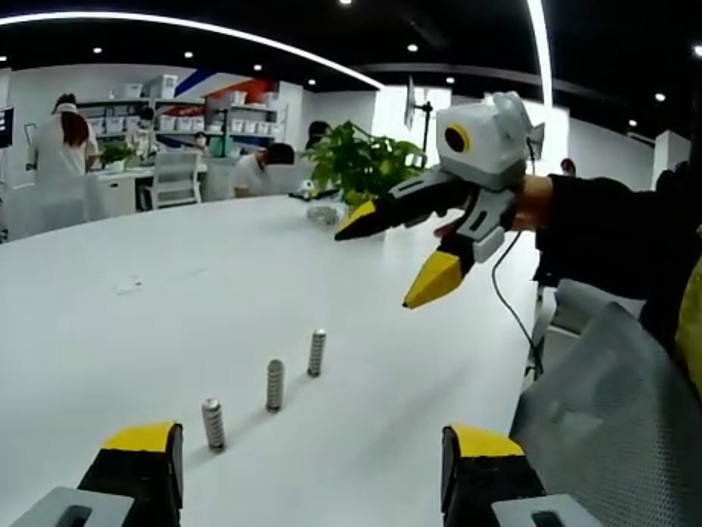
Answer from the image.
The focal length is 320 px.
### Between the spot at pixel [215, 511] and the pins at pixel [274, 383], what's closest to the camera? Return JSON.
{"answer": "spot at pixel [215, 511]"}

### Given the spot at pixel [518, 210] and the spot at pixel [204, 196], return the one closer to the camera. Return JSON.
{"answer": "spot at pixel [518, 210]"}

### Compute the depth difference, the spot at pixel [82, 64] minus the spot at pixel [423, 480]. Use centimeters. Return JSON.
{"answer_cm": 277.1}

### Tell me how far into the scene the spot at pixel [140, 395] sits, measured from the camera. Use centimeters. Return JSON.
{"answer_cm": 26.0}

### At what distance from the camera does the spot at pixel [175, 29] appear? Use centimeters. Return JSON.
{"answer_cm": 340.0}

### Roughly how far is the pins at pixel [274, 383] from the spot at pixel [204, 196] in the actual scene? Use centimeters. Return JSON.
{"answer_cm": 298.6}

